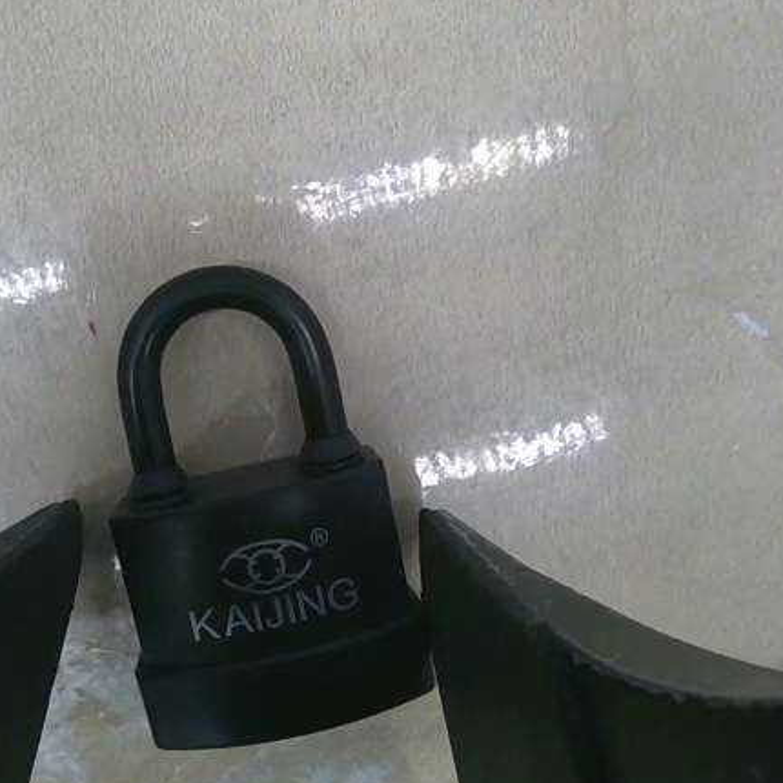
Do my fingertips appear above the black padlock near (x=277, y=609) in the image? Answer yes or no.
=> Yes.
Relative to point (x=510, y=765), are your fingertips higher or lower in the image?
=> Higher.
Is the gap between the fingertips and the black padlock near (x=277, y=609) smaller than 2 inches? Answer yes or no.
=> Yes.
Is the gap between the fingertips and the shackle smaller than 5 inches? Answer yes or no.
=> Yes.
